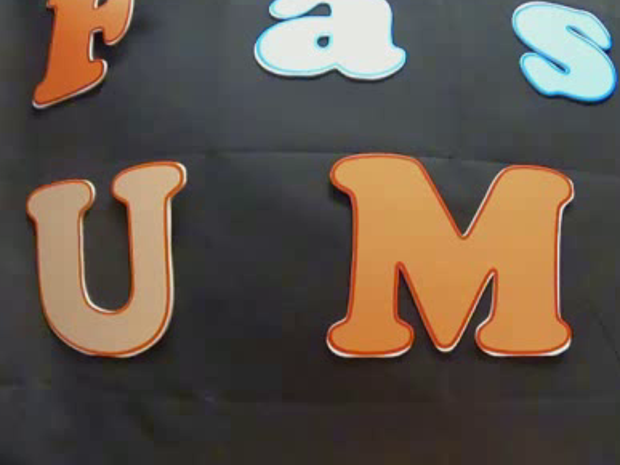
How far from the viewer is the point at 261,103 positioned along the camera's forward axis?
2.609 ft

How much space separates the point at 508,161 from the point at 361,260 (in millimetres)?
310

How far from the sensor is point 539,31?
2.748ft

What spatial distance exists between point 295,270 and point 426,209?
0.720ft

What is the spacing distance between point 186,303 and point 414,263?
0.337 metres

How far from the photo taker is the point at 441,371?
0.717 m

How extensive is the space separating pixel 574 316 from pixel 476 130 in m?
0.373

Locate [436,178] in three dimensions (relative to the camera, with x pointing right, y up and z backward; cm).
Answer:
(19.1, 9.8, -76.9)

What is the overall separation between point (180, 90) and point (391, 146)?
35.6cm

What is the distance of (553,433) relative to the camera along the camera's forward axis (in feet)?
2.279

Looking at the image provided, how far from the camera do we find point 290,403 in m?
0.703

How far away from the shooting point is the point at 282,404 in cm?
70.2

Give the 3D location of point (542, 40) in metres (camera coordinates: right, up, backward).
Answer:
(0.416, 0.429, -0.833)

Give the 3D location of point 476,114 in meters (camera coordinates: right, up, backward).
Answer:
(0.267, 0.230, -0.798)

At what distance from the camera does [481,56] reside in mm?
824

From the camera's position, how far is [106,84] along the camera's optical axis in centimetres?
81.6

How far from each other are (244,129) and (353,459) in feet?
1.956

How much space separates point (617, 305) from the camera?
738 millimetres
